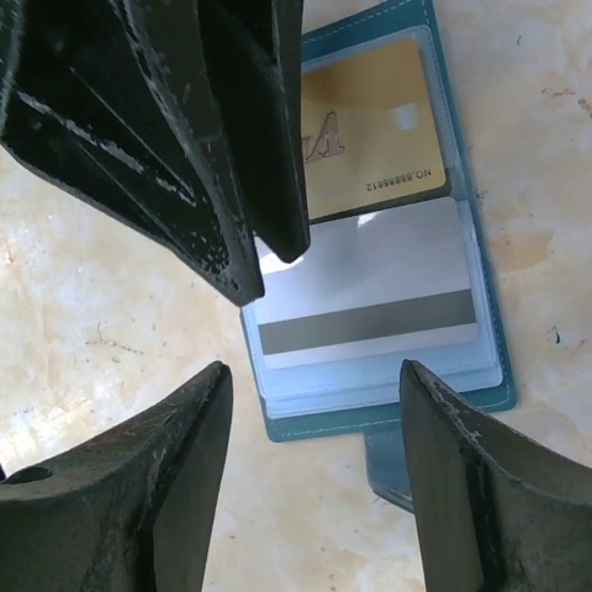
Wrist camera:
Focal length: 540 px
The gap between the jaw tips and the tan-gold credit card is about 10.9 cm.
Measured left/right from the fingertips, the card holder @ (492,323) sits 6.6 cm to the right.
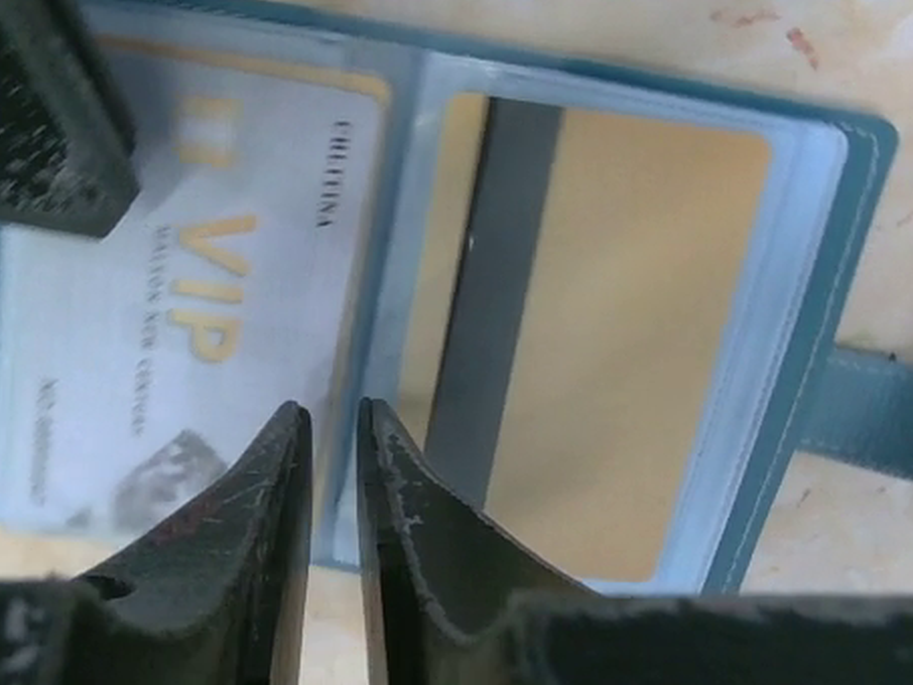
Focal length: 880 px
The gap between the jaw tips and the pale credit card marked VIP @ (168,333) is about 3.3 cm.
